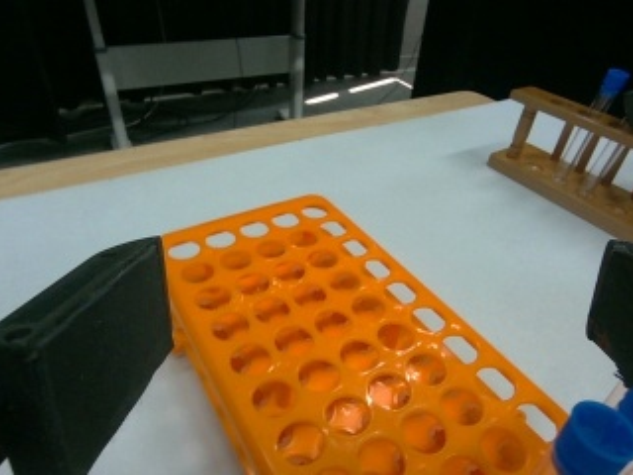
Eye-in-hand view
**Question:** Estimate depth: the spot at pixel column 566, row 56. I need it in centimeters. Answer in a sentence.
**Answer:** The spot at pixel column 566, row 56 sits 110 cm from the camera.

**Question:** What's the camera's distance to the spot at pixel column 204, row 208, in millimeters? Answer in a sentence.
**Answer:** Relative to the camera, the spot at pixel column 204, row 208 sits at a depth of 374 mm.

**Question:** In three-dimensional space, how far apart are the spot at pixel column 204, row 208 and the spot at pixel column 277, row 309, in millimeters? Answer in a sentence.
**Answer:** From the spot at pixel column 204, row 208 to the spot at pixel column 277, row 309 it is 176 mm.

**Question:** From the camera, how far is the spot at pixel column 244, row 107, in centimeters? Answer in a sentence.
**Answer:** The spot at pixel column 244, row 107 is at a depth of 214 cm.

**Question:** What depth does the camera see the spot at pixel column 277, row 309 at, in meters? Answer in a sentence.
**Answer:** Measured from the camera, the spot at pixel column 277, row 309 is 0.23 m away.

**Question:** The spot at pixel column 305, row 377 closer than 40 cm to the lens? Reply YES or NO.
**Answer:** YES

